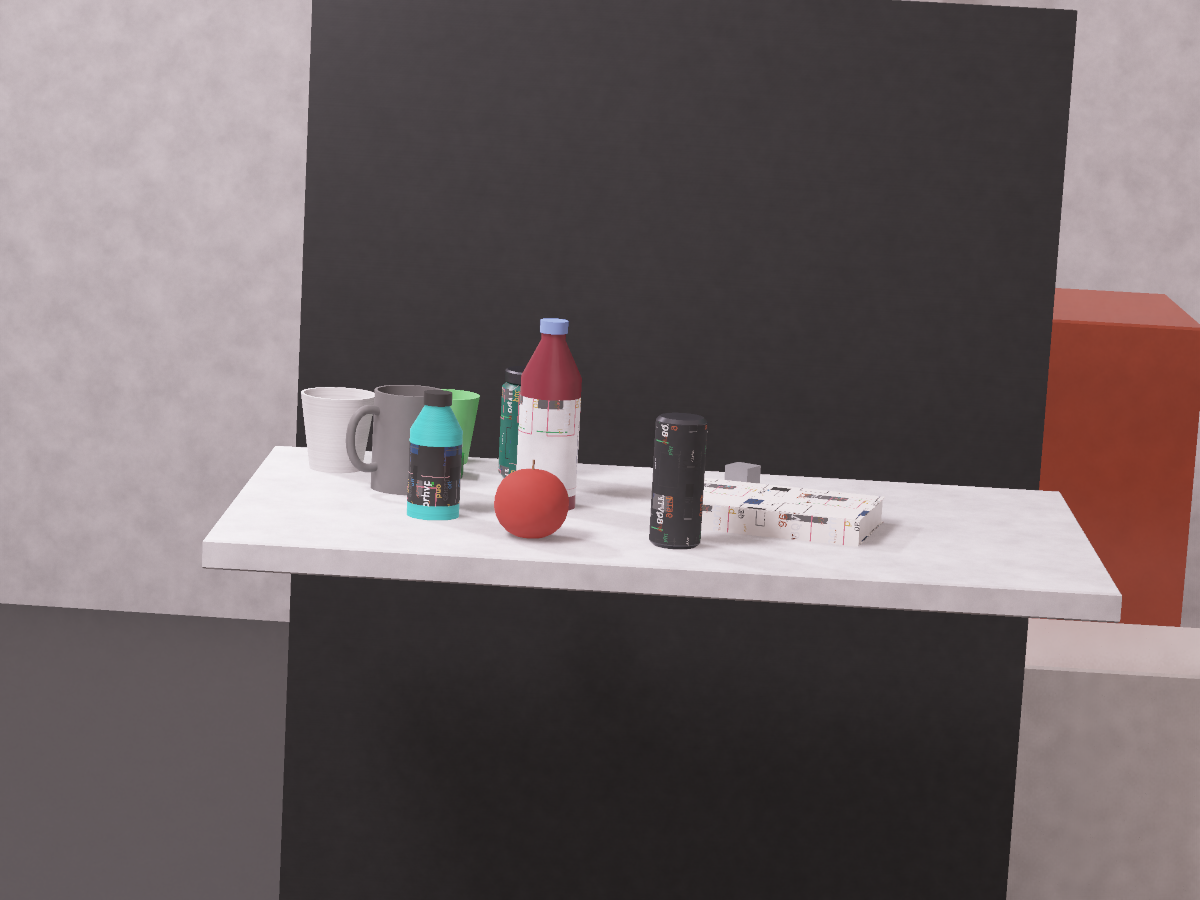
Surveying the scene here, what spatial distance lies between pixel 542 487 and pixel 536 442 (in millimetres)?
169

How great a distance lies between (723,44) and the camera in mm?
3817

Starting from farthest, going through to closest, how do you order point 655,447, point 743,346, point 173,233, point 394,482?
point 173,233
point 743,346
point 394,482
point 655,447

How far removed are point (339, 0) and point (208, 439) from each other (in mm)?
2498

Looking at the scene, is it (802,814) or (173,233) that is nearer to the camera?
(802,814)

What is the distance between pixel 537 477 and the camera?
316.8 cm

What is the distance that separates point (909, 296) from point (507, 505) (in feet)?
2.90

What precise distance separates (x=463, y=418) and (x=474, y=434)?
360 mm

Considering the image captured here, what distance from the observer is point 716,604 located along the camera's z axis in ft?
12.93

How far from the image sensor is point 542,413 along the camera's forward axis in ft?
10.88

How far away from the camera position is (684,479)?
124.48 inches

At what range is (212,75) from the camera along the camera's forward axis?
19.982 feet

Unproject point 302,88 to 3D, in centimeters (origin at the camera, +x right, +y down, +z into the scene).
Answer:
(-58.2, -70.7, 608.6)

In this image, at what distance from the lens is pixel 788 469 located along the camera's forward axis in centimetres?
390.8

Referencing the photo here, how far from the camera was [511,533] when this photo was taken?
3.19 meters

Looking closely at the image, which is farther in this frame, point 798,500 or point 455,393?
point 455,393

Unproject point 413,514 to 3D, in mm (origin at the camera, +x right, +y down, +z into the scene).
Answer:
(-195, 68, 3262)

